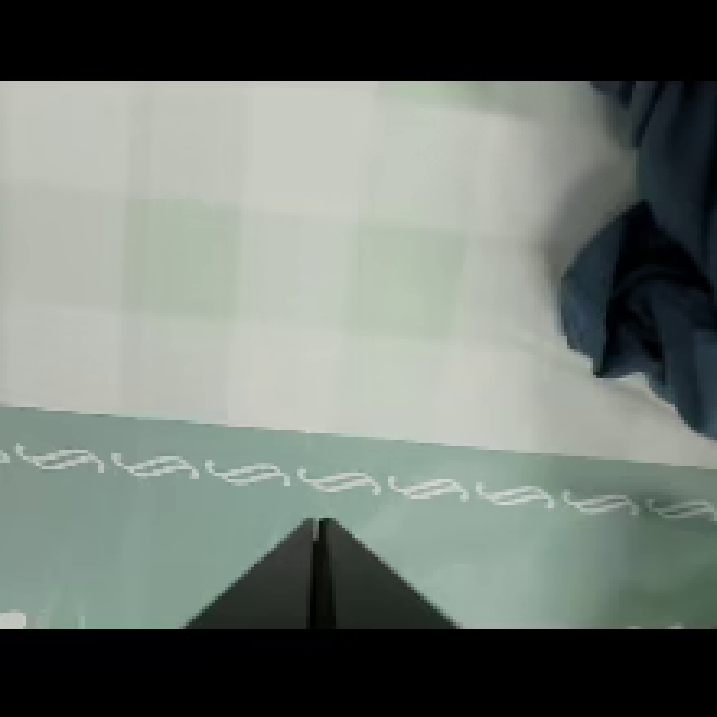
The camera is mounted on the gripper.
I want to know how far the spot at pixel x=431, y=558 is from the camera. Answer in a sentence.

The z-distance from the camera to the spot at pixel x=431, y=558 is 0.323 m.

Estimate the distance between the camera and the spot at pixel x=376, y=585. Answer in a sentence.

Seen from the camera, the spot at pixel x=376, y=585 lies at a depth of 0.147 m.

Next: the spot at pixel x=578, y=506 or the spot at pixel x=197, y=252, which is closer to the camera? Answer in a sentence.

Of the spot at pixel x=578, y=506 and the spot at pixel x=197, y=252, the shallower in depth is the spot at pixel x=197, y=252.

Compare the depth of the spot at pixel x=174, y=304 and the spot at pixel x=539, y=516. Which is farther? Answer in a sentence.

In terms of distance to the camera, between the spot at pixel x=174, y=304 and the spot at pixel x=539, y=516 the larger belongs to the spot at pixel x=539, y=516.

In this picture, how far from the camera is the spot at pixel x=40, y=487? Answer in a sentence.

The photo places the spot at pixel x=40, y=487 at a depth of 0.289 m.

